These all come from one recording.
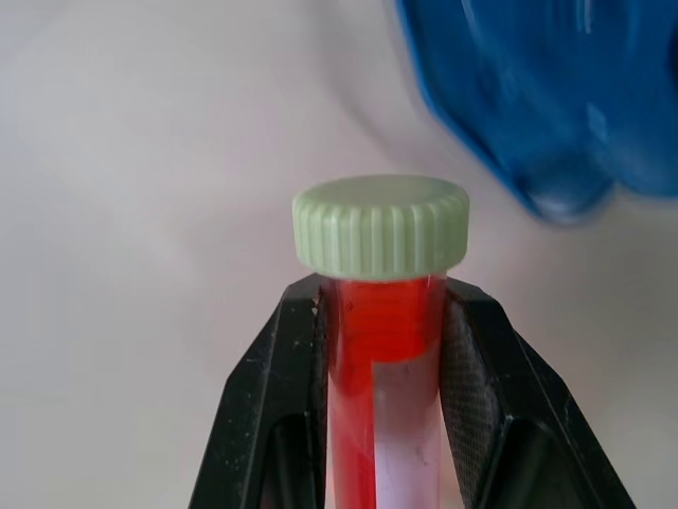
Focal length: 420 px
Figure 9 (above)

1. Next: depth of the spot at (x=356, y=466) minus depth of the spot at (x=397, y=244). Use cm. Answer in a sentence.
Depth-wise, the spot at (x=356, y=466) exceeds the spot at (x=397, y=244) by 2.2 centimetres.
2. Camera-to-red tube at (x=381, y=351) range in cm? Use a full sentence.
The distance between the camera and the red tube at (x=381, y=351) comes out to 8.2 centimetres.
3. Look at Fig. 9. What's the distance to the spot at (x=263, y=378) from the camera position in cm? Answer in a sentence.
From the lens, the spot at (x=263, y=378) is about 6.6 centimetres away.
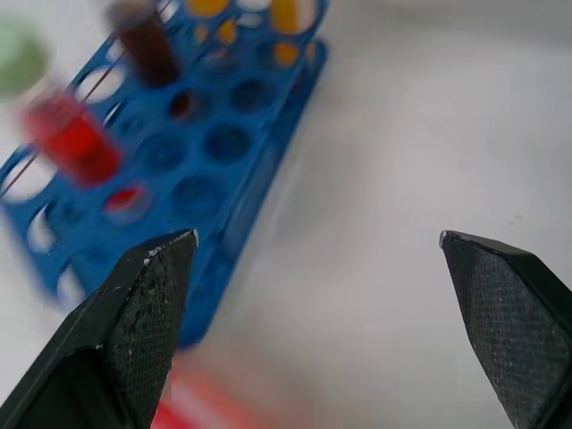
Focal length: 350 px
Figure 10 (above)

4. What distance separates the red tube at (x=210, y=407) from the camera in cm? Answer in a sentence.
From the lens, the red tube at (x=210, y=407) is about 16.3 centimetres away.
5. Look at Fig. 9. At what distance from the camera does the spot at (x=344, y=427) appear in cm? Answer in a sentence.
The camera sees the spot at (x=344, y=427) at a depth of 9.2 centimetres.
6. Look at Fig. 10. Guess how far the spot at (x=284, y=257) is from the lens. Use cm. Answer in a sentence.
The camera is separated from the spot at (x=284, y=257) by 20.3 centimetres.
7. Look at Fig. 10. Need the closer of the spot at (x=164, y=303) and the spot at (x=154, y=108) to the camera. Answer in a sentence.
Between the spot at (x=164, y=303) and the spot at (x=154, y=108), the lens is nearest to the spot at (x=164, y=303).
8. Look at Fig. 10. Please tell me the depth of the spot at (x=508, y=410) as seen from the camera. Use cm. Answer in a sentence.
In camera coordinates, the spot at (x=508, y=410) has a depth of 7.3 centimetres.
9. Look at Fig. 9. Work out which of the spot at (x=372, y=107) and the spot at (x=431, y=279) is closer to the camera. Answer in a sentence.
From the camera's viewpoint, the closer of the spot at (x=372, y=107) and the spot at (x=431, y=279) is the spot at (x=431, y=279).
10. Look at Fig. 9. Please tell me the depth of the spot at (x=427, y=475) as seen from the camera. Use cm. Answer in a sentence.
As far as I can tell, the spot at (x=427, y=475) is 9.5 centimetres from the camera.
